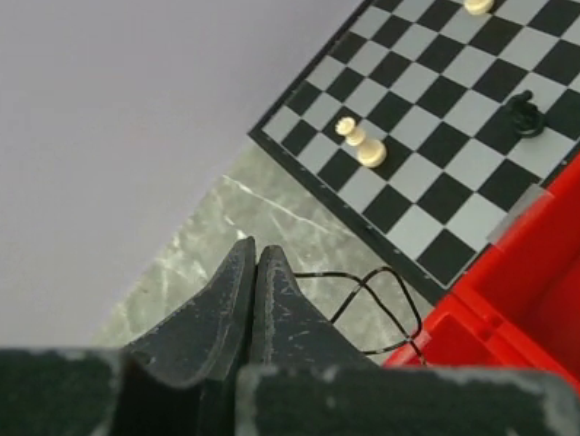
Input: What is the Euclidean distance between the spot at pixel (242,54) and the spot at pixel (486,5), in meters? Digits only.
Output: 0.247
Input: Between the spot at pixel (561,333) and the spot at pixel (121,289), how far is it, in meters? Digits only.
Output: 0.471
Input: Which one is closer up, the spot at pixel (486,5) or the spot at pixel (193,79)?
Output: spot at pixel (486,5)
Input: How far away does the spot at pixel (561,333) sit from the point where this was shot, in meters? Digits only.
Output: 0.382
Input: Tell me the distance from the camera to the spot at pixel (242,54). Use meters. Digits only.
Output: 0.600
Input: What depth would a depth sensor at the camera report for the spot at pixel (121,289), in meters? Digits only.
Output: 0.666
